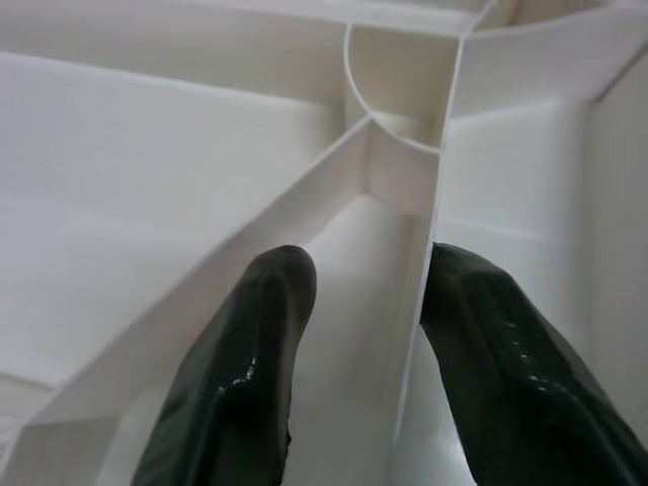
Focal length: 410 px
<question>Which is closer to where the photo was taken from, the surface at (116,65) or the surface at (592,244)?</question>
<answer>The surface at (592,244).</answer>
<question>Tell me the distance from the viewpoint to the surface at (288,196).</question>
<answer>Roughly 4.7 inches.</answer>
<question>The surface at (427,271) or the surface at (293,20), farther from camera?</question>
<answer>The surface at (293,20).</answer>
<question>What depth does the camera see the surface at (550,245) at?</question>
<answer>Roughly 4.8 inches.</answer>
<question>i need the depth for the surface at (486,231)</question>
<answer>Roughly 5.0 inches.</answer>
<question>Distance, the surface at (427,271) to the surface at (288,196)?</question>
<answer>Roughly 2.0 inches.</answer>
